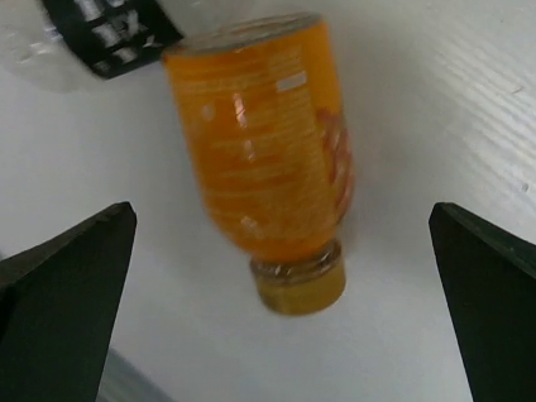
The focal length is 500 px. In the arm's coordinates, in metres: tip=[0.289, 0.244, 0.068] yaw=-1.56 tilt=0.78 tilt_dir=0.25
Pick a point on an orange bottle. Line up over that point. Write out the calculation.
Orange bottle: at (262, 153)
Where the gripper would land: (297, 197)
Gap right in the picture ~ -0.011 m
Gap up in the picture ~ 0.016 m
Picture right, in the arm's axes = (cos(yaw), sin(yaw)) = (cos(-1.56), sin(-1.56)) = (0.011, -1.000)
Picture up, in the arm's axes = (-sin(yaw), cos(yaw)) = (1.000, 0.011)
Move = gap right * picture right + gap up * picture up = -0.011 * (0.011, -1.000) + 0.016 * (1.000, 0.011) = (0.016, 0.011) m
New position = tip + move = (0.289, 0.244) + (0.016, 0.011) = (0.305, 0.255) m
Length of the move = sqrt(0.016**2 + 0.011**2) = 0.019 m
Lined up to begin with (within 0.02 m)? 0.019 < 0.02, so yes
